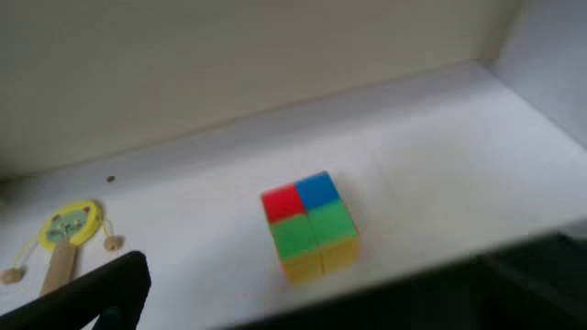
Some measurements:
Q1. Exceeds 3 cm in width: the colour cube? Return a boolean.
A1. True

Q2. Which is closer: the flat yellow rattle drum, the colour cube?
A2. The colour cube, by the look of it.

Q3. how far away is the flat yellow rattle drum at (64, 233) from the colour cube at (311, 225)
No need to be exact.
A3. I get 22 cm.

